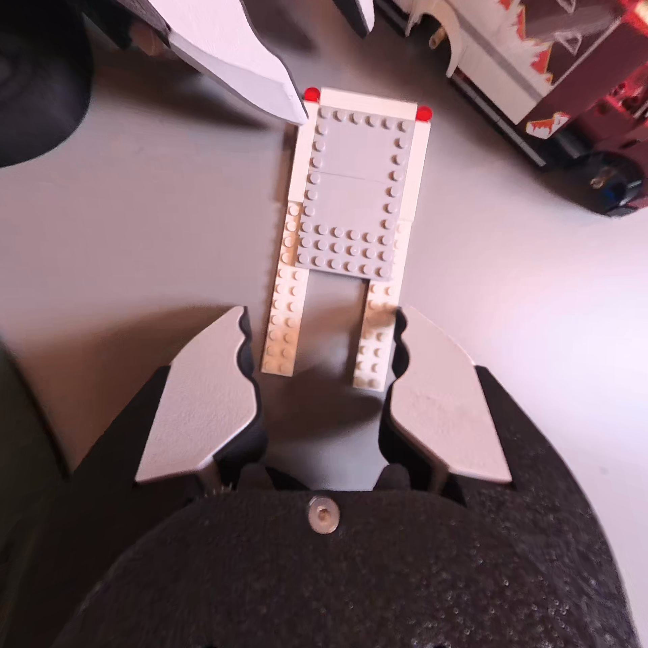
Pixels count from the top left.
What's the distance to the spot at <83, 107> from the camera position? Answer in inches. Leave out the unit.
5.4

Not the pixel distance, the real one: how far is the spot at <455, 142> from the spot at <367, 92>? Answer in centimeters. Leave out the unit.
5.2

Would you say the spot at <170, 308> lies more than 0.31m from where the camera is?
No.

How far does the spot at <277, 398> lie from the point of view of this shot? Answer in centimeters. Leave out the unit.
14.6

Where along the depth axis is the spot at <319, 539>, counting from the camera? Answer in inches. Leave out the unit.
1.8

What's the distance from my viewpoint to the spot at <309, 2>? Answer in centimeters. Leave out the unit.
13.8

